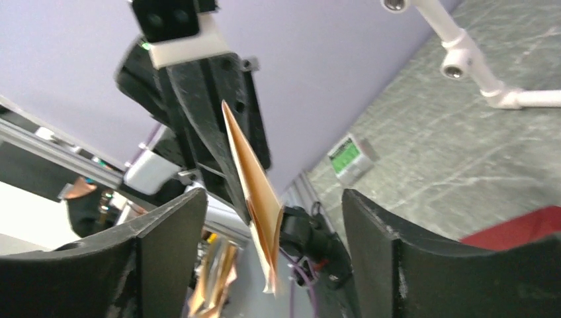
Operator: Distance of pixel (92, 283) from the lens (mm)?
Robot: 62 mm
Operator: Distance between pixel (63, 124) and pixel (452, 121) please
I need it in mm.
Robot: 933 mm
Operator: depth from camera for pixel (452, 121)
I need it in mm.
Robot: 571 mm
Operator: Tell me how far into the scene pixel (497, 224) sits, measured from the camera. I need it in mm.
Robot: 416 mm
